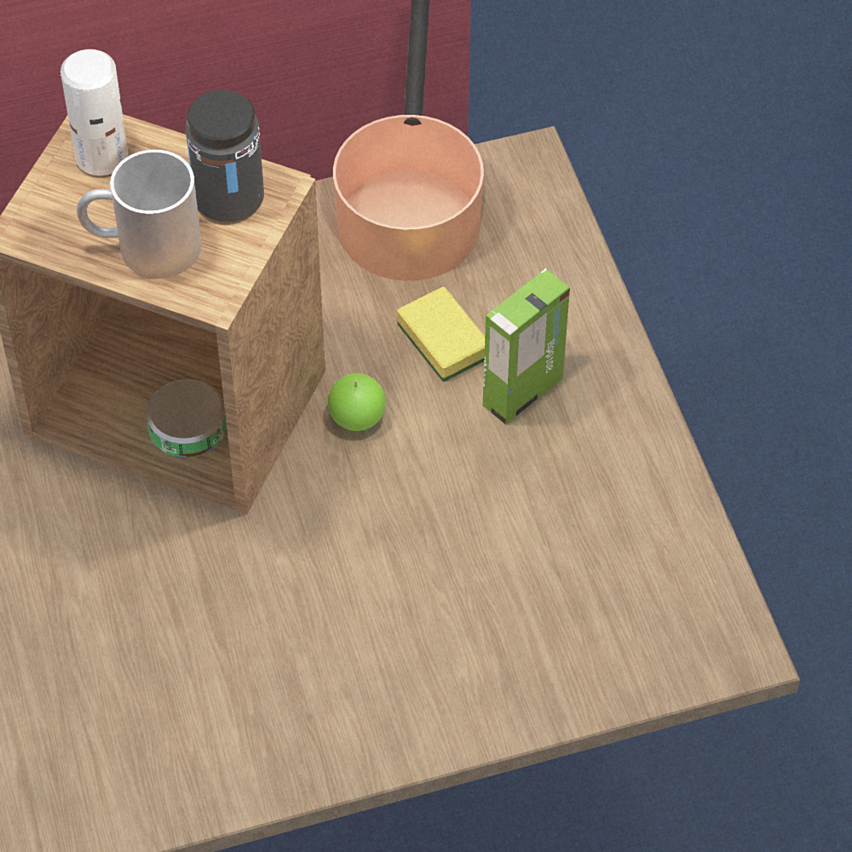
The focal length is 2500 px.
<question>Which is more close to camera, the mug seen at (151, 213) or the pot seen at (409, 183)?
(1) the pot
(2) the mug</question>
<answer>(2)</answer>
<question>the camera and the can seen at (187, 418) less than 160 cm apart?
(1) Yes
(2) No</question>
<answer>(2)</answer>
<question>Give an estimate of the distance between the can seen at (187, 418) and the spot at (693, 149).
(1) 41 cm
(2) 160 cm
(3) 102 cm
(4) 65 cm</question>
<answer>(2)</answer>
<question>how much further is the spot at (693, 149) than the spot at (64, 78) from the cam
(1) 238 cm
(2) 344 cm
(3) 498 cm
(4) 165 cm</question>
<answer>(4)</answer>
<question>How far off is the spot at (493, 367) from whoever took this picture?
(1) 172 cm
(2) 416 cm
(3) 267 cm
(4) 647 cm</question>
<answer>(3)</answer>
